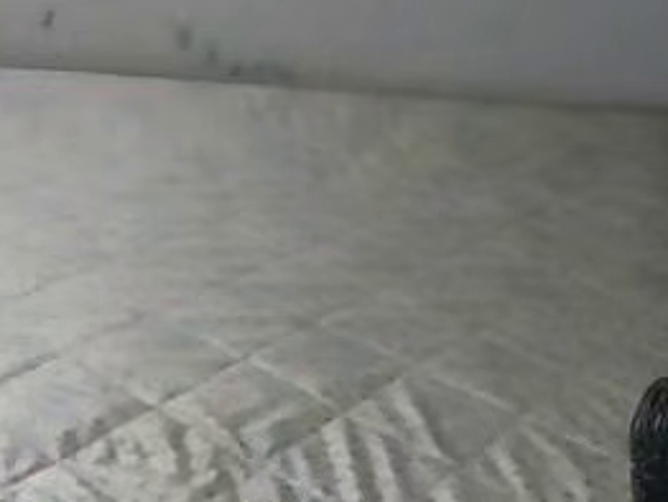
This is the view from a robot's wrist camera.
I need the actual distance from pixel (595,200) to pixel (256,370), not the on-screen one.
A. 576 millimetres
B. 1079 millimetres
A.
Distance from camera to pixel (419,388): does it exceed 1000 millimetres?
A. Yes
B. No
B.
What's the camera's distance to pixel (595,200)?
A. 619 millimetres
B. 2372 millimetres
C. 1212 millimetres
C.
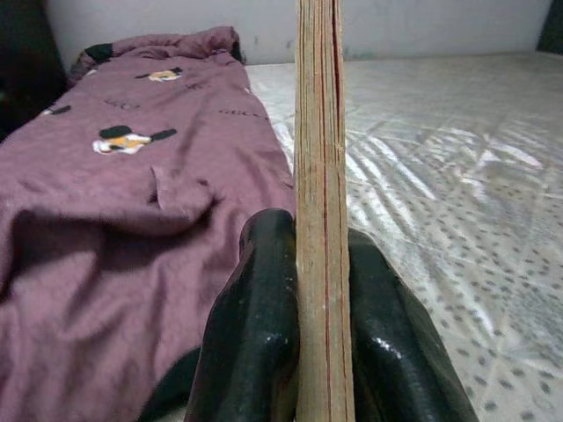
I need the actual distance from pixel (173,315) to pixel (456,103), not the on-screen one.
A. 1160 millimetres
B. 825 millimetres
B.
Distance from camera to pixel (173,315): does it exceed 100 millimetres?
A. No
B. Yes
B.
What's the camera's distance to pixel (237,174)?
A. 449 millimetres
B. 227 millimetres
A.
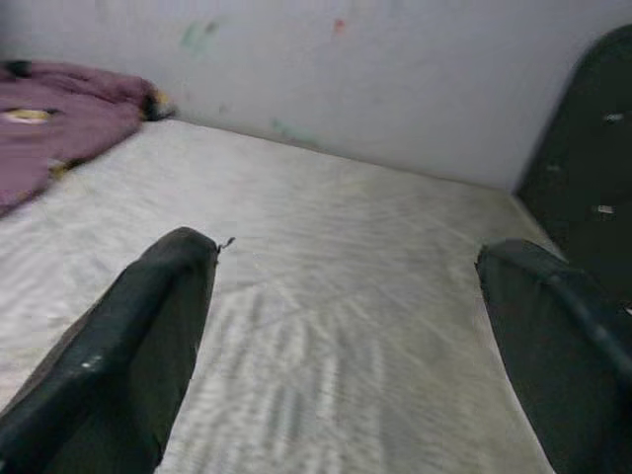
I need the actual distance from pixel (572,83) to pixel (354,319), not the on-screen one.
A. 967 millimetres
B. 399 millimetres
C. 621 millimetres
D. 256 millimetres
A.
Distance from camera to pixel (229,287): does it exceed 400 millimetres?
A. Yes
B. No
A.
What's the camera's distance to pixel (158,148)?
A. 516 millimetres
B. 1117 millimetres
B.
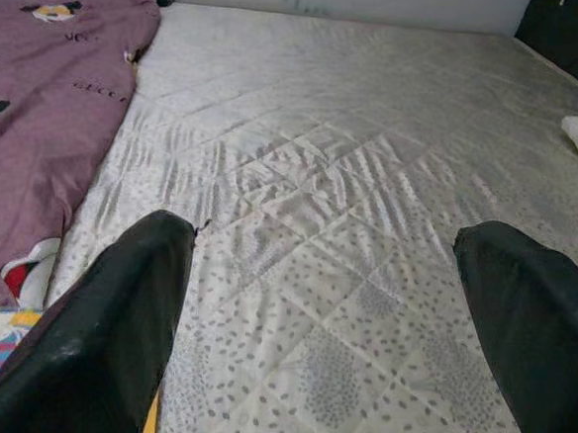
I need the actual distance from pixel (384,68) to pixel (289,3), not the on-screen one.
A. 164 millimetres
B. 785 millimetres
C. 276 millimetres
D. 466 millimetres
D.
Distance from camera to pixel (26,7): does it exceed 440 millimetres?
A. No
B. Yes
B.
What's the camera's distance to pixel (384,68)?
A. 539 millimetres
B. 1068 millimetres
B.
